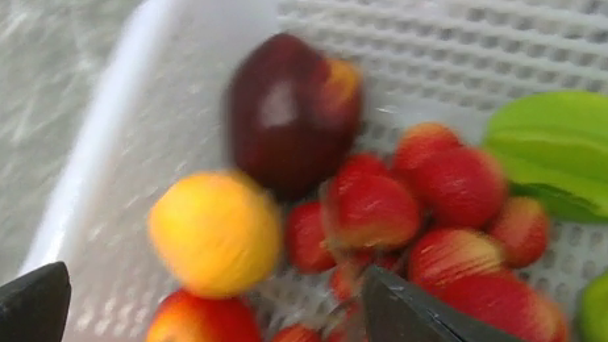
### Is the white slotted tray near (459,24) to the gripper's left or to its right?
Right for the white slotted tray near (459,24).

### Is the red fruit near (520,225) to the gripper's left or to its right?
Right for the red fruit near (520,225).

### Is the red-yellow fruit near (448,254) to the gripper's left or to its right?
Right for the red-yellow fruit near (448,254).

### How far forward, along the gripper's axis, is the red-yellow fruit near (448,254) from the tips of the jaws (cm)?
Around 4cm forward.

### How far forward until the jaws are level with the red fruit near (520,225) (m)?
Looks like 0.07m.

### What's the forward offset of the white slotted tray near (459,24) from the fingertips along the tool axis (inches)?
6in or so.

